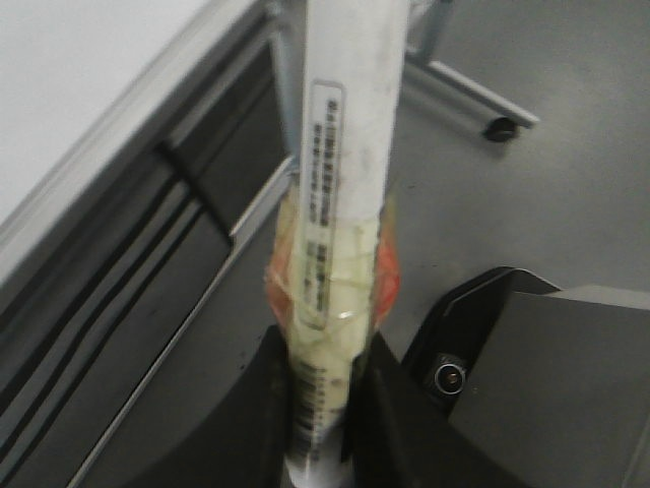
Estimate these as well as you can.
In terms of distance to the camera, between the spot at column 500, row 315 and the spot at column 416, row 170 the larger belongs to the spot at column 416, row 170.
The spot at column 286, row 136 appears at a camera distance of 61.9 cm.
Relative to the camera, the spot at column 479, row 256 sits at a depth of 106.1 cm.
